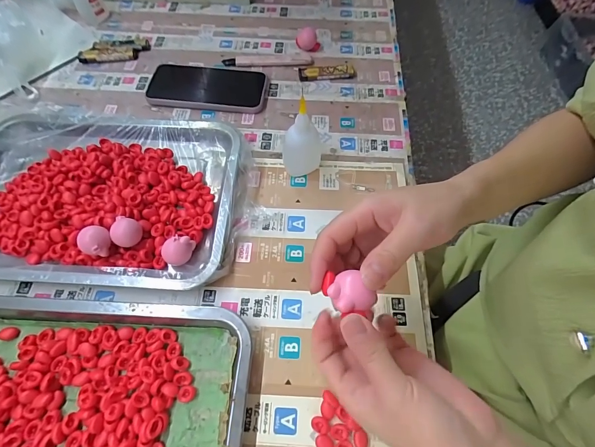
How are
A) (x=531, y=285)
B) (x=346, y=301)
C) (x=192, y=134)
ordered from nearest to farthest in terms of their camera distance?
(x=346, y=301) < (x=531, y=285) < (x=192, y=134)

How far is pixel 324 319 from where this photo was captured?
0.229 m

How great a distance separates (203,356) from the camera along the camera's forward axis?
12.04 inches

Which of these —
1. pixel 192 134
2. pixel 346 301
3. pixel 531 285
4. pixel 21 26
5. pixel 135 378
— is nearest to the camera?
pixel 346 301

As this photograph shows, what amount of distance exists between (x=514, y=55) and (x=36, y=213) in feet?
6.919

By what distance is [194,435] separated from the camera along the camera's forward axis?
0.277m

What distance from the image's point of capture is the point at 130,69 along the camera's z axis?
1.615ft

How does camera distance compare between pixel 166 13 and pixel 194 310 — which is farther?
pixel 166 13

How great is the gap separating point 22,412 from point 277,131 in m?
0.382

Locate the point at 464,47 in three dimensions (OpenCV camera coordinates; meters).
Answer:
(0.873, -0.914, 1.709)

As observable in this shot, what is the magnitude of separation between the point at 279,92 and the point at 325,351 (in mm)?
371

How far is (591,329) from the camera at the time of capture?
0.207 metres

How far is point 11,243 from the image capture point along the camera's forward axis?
342 millimetres

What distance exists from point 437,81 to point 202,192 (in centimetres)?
155.9

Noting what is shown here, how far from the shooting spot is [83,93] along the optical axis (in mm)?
474

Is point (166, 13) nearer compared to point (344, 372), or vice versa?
point (344, 372)

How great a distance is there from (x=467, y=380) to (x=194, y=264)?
0.299m

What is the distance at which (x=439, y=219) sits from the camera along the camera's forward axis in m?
0.210

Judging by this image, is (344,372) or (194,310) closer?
(344,372)

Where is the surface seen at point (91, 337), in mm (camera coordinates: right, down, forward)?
(-190, 105, 303)

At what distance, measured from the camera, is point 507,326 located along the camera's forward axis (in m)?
0.296

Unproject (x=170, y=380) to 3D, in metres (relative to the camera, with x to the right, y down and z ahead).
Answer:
(-0.112, 0.139, 0.290)

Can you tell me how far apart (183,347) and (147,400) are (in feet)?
0.161
